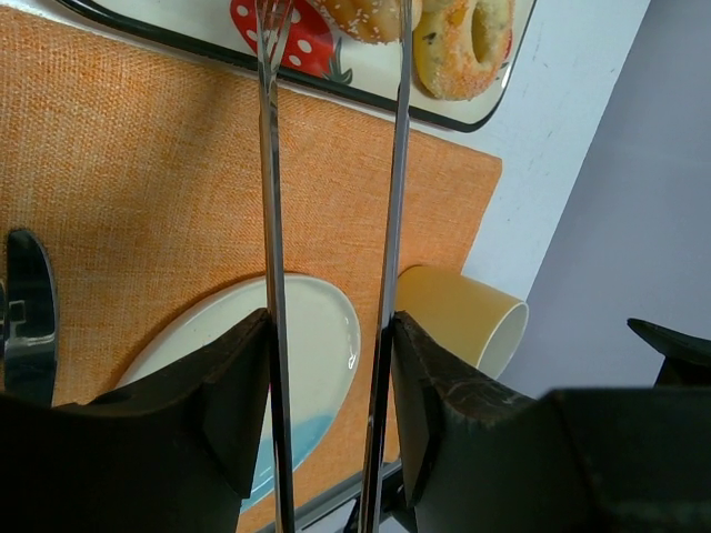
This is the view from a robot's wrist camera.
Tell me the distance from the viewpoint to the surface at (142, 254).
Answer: 21.1cm.
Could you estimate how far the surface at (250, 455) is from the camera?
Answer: 11.7cm.
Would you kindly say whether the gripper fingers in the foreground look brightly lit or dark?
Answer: Dark and shadowy
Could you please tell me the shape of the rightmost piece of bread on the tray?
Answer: A ring with a hole
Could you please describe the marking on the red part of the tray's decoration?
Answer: It is covered with small white dots.
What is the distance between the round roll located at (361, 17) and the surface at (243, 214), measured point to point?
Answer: 11.6cm.
